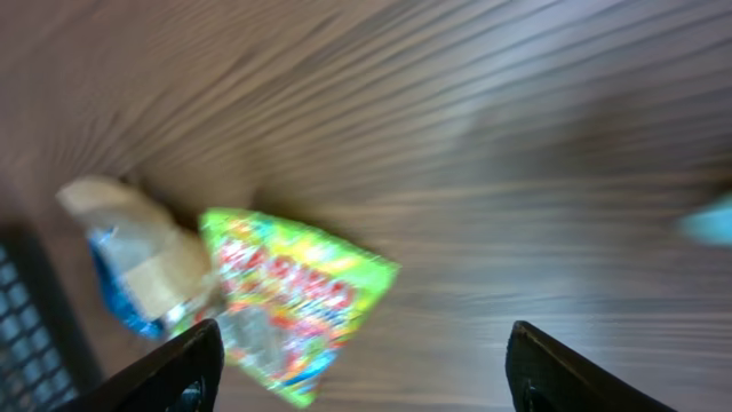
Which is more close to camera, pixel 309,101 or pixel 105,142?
pixel 309,101
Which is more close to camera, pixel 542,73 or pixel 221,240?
pixel 542,73
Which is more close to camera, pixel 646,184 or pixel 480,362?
pixel 646,184
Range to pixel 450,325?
26.1 centimeters
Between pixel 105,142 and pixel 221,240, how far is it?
22.2 centimeters
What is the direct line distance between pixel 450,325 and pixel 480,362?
3.3 centimeters
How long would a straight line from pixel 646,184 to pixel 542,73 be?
7.5 centimeters
